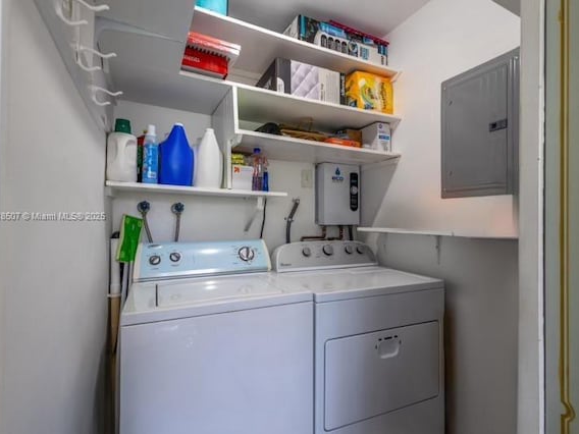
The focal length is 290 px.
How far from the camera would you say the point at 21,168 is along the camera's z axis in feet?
1.60

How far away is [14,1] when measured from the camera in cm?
44

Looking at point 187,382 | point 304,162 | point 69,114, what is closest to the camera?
point 69,114

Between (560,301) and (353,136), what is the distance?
1.70 metres

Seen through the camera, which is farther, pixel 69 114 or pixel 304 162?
pixel 304 162

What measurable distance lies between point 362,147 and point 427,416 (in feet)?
5.01

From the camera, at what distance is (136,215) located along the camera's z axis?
1.65m

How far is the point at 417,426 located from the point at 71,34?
1939mm

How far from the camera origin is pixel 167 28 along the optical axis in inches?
40.3

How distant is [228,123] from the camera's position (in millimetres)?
1529

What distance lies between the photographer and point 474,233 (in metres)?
1.23

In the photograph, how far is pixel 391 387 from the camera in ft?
4.35

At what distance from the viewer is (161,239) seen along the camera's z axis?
1710 millimetres

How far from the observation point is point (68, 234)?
2.53 ft

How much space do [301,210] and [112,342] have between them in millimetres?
1303

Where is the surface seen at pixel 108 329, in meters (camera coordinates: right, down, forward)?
(-0.86, 0.54, 1.43)

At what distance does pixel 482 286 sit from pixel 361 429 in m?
0.87

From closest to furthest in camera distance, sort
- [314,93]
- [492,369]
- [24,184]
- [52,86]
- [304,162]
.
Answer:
[24,184] → [52,86] → [492,369] → [314,93] → [304,162]

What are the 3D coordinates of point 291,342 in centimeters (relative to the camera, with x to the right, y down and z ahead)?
(1, 50, 116)

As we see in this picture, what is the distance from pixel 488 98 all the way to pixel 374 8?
88 cm

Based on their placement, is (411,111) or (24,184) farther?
(411,111)

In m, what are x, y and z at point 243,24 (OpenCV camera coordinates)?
(-0.22, -0.94, 1.44)

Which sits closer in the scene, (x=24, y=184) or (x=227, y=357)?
(x=24, y=184)
